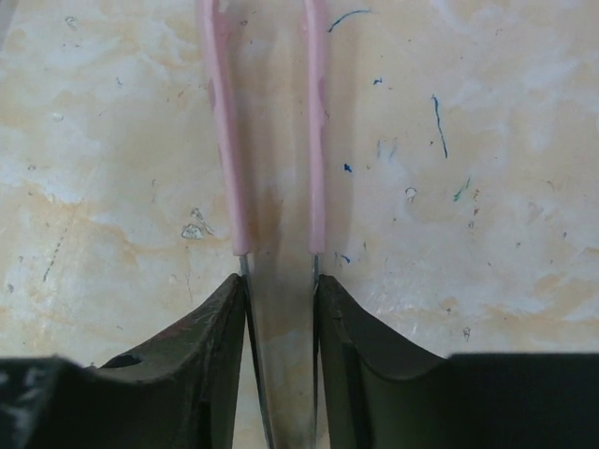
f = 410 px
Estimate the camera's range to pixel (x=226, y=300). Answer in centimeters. 11.3 cm.
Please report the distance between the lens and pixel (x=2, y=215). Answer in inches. 6.1 in.
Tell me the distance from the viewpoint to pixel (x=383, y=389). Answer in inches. 1.7 in.
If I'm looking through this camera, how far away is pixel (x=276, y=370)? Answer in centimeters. 15.2 cm.
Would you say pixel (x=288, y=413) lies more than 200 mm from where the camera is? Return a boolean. False
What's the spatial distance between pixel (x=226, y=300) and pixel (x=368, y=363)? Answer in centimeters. 5.4 cm.
